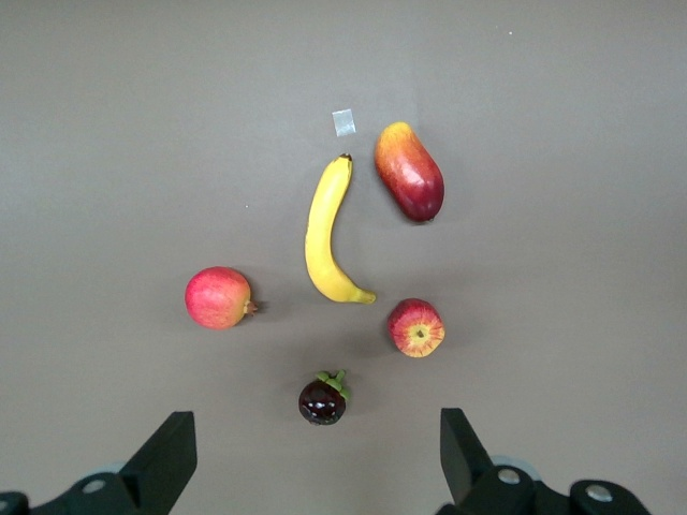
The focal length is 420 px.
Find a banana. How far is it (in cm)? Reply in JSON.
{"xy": [335, 284], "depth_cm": 51.9}
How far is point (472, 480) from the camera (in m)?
0.114
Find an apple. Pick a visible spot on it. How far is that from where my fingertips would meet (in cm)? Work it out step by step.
Where the fingertips would meet: at (320, 419), depth ≈ 16.4 cm
Apple: at (413, 322), depth ≈ 49.4 cm
Ahead = object depth - fingertip depth = 49.4 - 16.4 = 33.0 cm
Right of the fingertips ≈ 9.0 cm
Down from the fingertips ≈ 0.9 cm
Total distance = √(ahead² + right² + down²) = √(33.0² + 9.0² + 0.9²) = 34.2 cm
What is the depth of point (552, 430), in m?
0.583
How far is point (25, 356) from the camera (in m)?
0.571
